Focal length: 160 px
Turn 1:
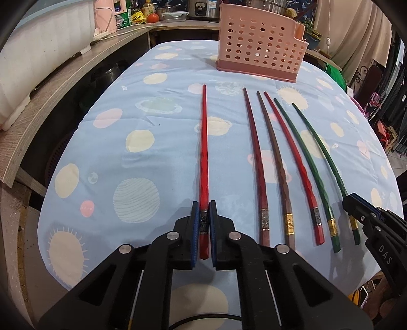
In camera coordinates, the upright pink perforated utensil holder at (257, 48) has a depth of 0.224 m.
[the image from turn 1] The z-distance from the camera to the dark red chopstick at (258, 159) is 0.158 m.
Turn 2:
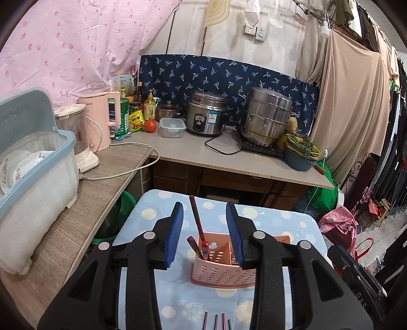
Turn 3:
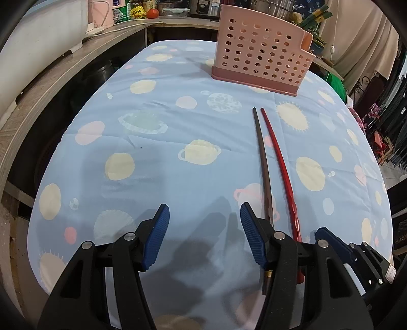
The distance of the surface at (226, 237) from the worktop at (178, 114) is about 0.156 m.
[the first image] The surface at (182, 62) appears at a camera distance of 0.291 m.
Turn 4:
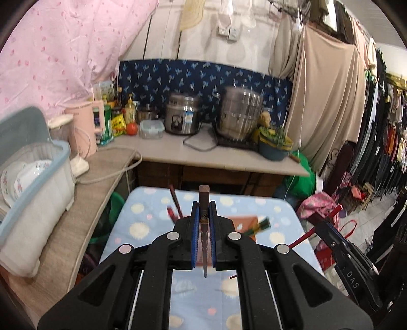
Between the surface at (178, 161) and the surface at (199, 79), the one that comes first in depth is the surface at (178, 161).
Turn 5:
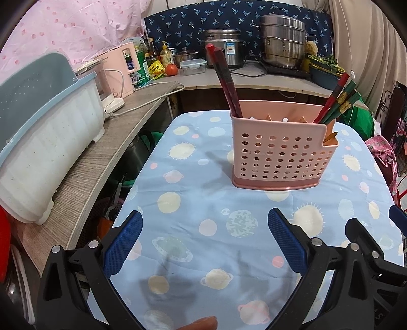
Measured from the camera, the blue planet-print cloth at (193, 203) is 0.275 m away.
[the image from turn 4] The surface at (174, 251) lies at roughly 0.070 m from the camera.
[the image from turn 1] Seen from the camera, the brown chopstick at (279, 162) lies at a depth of 0.155 m.
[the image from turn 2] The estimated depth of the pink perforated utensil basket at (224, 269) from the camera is 0.217 m.
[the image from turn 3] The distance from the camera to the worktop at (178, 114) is 0.195 m.
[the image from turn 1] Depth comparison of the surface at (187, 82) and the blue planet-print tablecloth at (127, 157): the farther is the surface at (187, 82).
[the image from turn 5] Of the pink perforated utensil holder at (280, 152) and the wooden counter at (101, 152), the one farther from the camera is the wooden counter.
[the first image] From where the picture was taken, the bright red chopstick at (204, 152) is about 0.158 m away.
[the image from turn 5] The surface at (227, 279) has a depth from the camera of 0.176 m.
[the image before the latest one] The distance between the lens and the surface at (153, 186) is 0.951 m.
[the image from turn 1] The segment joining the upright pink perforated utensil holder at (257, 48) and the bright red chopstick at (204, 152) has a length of 0.241 m.
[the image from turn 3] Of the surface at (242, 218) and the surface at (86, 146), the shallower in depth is the surface at (242, 218).
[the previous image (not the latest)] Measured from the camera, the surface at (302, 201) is 1.027 m away.
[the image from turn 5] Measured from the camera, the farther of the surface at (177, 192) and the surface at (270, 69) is the surface at (270, 69).
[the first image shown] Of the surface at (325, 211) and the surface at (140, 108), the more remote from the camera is the surface at (140, 108).
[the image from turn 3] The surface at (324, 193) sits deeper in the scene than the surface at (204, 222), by 0.026 m.
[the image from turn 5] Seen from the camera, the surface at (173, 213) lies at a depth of 0.265 m.
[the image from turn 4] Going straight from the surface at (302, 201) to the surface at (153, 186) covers 1.100 m.
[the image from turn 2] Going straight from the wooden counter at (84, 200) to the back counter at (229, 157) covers 0.648 m.
